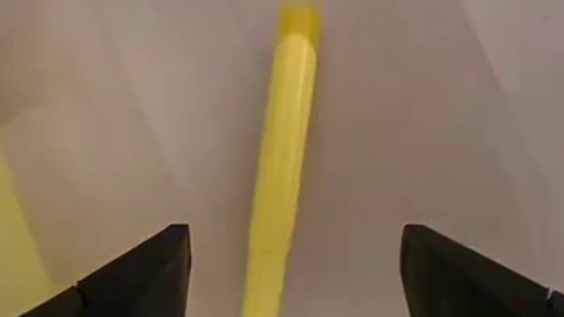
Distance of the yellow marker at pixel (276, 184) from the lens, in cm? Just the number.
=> 13.4
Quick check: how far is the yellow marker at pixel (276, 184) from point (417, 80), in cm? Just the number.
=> 4.8
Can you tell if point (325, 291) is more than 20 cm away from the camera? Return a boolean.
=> false
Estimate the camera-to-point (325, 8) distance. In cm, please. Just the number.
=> 14.2
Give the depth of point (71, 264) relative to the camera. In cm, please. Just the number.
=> 15.0
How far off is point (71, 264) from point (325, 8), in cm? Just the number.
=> 10.6
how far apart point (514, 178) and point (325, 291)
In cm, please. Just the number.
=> 5.9
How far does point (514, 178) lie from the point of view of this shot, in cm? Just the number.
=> 13.7
